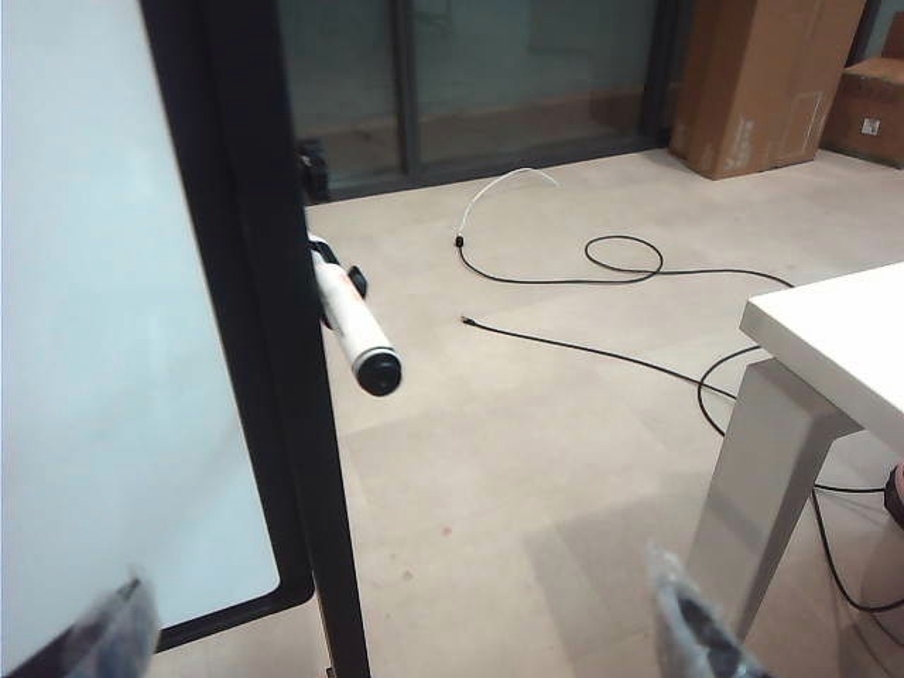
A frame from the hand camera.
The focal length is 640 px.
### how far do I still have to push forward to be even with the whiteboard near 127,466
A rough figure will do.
Around 13 cm.

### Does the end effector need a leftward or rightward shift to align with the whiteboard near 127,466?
Left.

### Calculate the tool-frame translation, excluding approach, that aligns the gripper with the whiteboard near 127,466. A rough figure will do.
13 cm left and 10 cm down.

